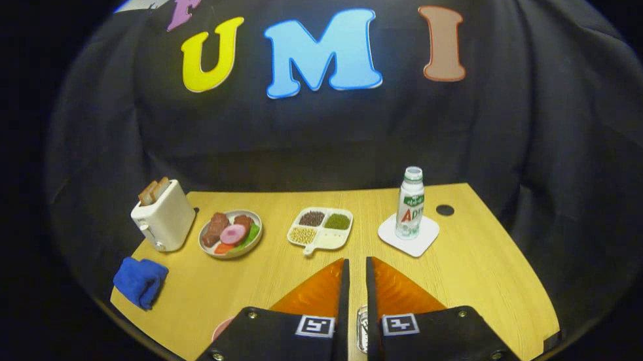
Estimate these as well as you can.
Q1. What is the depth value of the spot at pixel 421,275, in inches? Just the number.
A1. 14.0

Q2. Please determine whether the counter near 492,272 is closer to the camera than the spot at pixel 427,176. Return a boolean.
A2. true

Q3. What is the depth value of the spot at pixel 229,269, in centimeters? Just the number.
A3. 44.8

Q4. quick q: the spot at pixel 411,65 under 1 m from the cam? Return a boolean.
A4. true

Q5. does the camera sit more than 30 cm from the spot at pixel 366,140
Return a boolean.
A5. true

